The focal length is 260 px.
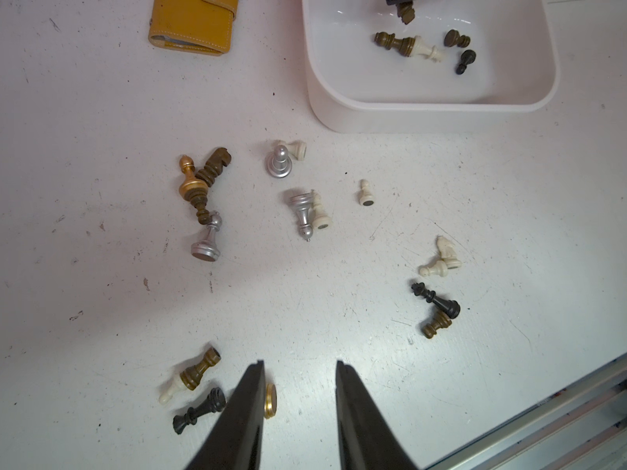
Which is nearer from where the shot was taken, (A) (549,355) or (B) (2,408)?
(B) (2,408)

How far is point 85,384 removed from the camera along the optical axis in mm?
208

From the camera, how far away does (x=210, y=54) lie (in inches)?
10.35

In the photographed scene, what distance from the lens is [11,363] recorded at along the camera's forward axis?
200mm

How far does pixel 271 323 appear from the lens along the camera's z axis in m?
0.242

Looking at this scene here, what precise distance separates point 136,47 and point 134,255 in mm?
198

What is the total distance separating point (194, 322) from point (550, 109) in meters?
0.465

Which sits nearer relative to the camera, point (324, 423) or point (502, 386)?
point (324, 423)

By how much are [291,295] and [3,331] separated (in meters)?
0.239

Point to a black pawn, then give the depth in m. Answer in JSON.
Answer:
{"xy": [465, 61], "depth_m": 0.310}

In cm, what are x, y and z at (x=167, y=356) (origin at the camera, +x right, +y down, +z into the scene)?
(-12.7, 9.8, 22.2)

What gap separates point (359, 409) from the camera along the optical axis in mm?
73

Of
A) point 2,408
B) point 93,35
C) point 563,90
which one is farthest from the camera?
point 563,90

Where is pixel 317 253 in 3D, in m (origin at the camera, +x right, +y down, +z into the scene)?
(0.003, 0.016, 0.259)

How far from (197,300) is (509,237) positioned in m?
0.331

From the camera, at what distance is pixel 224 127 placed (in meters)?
0.259

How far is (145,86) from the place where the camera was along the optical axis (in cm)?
24.9

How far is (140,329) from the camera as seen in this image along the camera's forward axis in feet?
0.724
